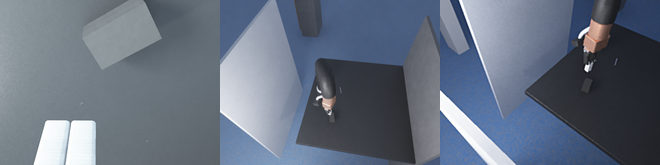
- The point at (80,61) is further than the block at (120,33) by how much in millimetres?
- 48 millimeters
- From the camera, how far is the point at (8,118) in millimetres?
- 284 millimeters
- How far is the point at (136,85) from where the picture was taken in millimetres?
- 272 millimeters
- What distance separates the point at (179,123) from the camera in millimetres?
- 301 millimeters
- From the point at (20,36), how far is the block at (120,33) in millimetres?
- 102 millimeters
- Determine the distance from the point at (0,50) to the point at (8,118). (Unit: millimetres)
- 87 millimeters
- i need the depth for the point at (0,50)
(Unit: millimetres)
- 243 millimeters
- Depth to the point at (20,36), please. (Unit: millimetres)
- 237 millimeters
